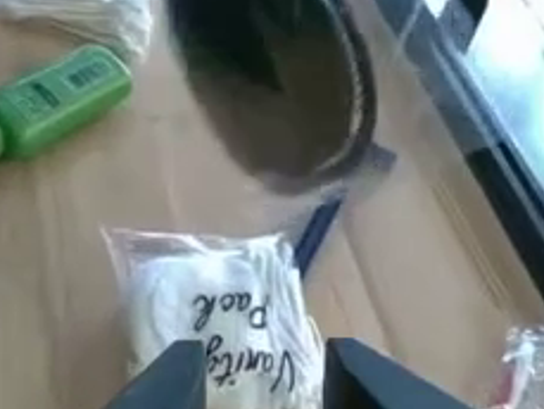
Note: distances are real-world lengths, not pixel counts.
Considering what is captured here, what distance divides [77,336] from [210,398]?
0.07 meters

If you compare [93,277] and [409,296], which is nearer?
[93,277]

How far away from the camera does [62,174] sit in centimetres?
37.1

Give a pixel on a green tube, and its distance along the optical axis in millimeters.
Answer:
[51, 96], 375 millimeters

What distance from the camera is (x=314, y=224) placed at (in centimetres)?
38.2

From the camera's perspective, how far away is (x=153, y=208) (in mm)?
372

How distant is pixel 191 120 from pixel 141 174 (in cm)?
5.4

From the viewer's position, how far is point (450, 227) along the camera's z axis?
0.42 m

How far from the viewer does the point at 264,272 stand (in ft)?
1.09

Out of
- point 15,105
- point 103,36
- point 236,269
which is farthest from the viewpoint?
point 103,36

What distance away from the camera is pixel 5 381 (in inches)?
11.38

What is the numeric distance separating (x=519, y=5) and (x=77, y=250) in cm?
245.4

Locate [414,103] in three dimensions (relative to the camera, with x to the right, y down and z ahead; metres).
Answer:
(0.087, -0.062, 0.490)

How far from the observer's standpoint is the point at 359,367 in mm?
93

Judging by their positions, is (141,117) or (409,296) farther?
(141,117)

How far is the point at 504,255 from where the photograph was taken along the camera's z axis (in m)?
0.42

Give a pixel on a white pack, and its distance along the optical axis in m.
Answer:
(224, 319), 0.306 m

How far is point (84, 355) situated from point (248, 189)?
0.13 metres

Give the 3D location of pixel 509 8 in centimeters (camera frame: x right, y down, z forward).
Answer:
(74.1, -61.7, 251.6)
